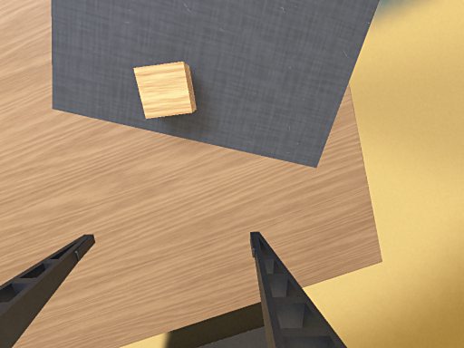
Could you estimate how far the block is from the fingertips of the gripper? Answer in m. 0.132m
what move, relative to the hand itself, reaches the surface at <121, 102>
Answer in m. left by 0.078m, up by 0.075m and forward by 0.137m
Tell me whether the surface at <94, 248> is left or right of the end effector. left
In order to align with the surface at <83, 41>, should the arm translate left or right? left
In the picture from the camera on the wrist, what's the up/down difference between the surface at <83, 41> and the gripper's direction line? Answer in m. up by 0.132m
The surface at <83, 41>: how far in front of the fingers, along the direction the hand points? Answer in m. 0.136m
